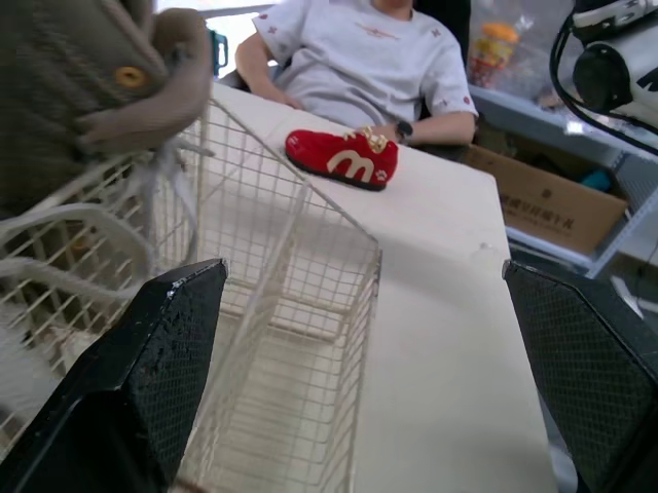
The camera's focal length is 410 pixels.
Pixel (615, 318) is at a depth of 63 millimetres.
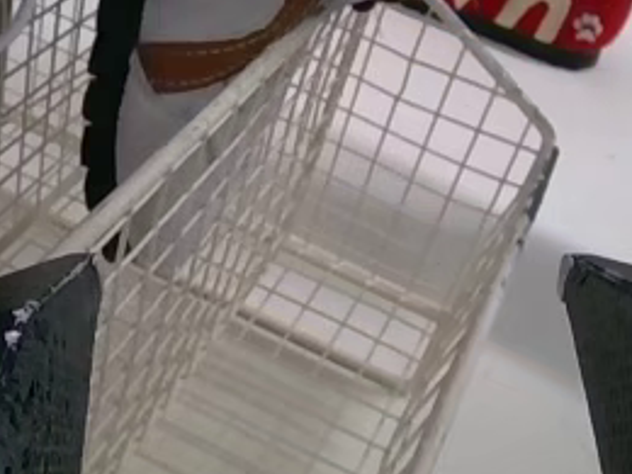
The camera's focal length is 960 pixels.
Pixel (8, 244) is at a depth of 338 millimetres.
